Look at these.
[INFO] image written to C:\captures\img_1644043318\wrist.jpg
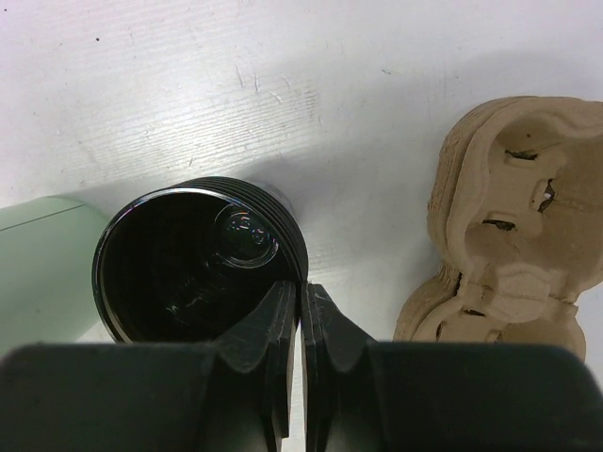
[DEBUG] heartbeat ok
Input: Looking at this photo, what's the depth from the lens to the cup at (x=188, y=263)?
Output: Close to 21.5 cm.
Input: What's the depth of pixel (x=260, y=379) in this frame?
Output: 5.3 cm from the camera.
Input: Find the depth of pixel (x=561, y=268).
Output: 21.8 cm or so.
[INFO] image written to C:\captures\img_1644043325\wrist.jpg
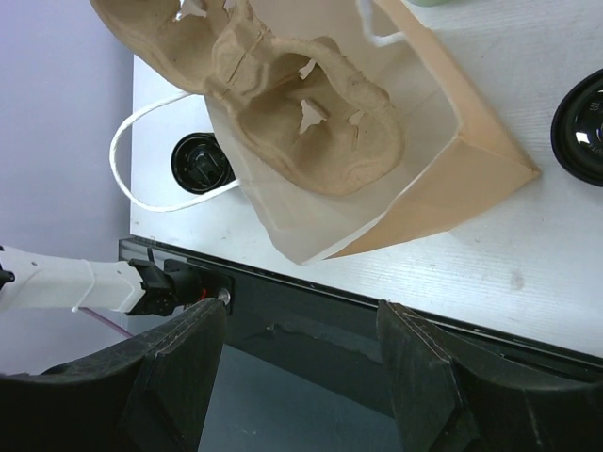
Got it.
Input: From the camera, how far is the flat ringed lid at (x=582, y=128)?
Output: I'd say 25.6 cm.
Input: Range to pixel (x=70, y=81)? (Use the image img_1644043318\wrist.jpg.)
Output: Looks like 25.6 cm.
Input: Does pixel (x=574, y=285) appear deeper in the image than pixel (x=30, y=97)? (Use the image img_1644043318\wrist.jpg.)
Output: No.
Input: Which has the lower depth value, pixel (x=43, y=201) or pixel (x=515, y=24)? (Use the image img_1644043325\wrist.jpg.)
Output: I'd say pixel (x=515, y=24).
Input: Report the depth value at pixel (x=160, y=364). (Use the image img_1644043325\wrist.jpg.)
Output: 7.0 cm.
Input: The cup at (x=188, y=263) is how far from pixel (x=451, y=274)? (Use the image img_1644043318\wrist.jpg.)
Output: Roughly 15.5 cm.
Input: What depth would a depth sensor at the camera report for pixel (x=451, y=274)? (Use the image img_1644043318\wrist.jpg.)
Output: I'd say 21.9 cm.
